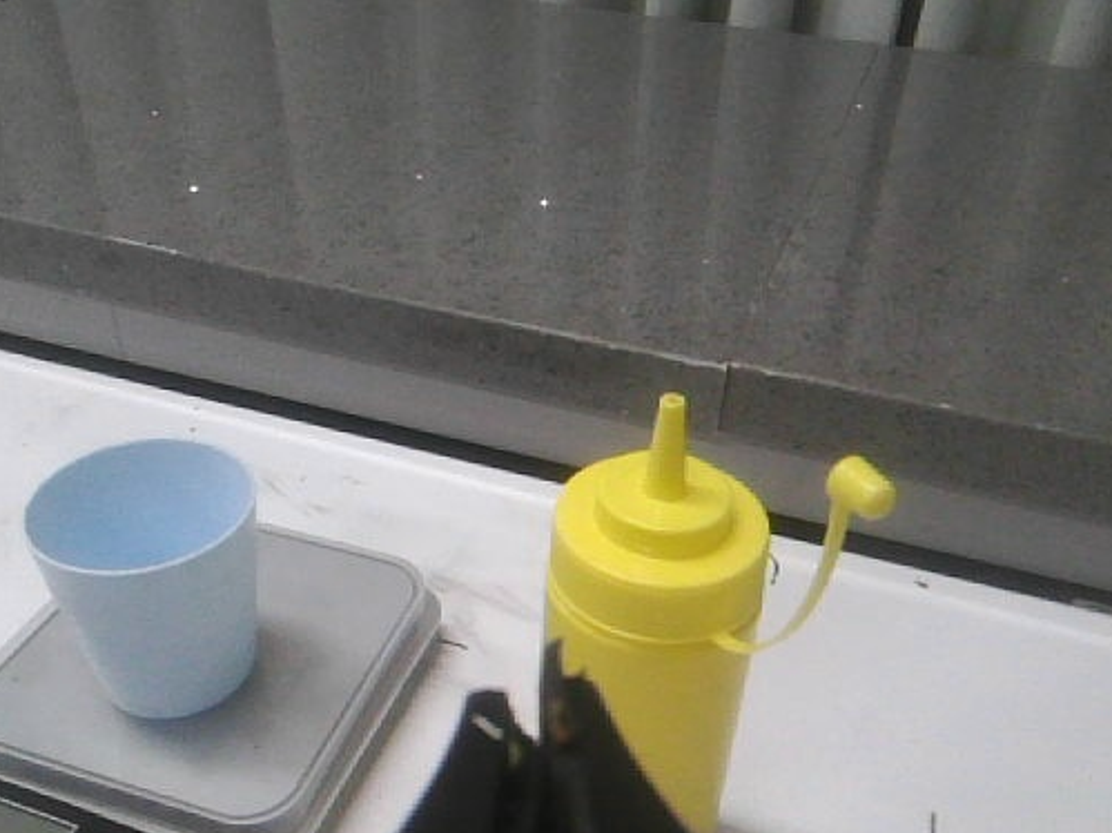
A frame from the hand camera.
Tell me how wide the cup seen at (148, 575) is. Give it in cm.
6.5 cm

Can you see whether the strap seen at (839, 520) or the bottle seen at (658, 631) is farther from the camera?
the bottle

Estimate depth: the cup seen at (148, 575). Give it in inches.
13.5 in

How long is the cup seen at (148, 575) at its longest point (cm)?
9.9 cm

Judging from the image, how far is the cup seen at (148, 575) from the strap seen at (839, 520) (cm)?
21.3 cm

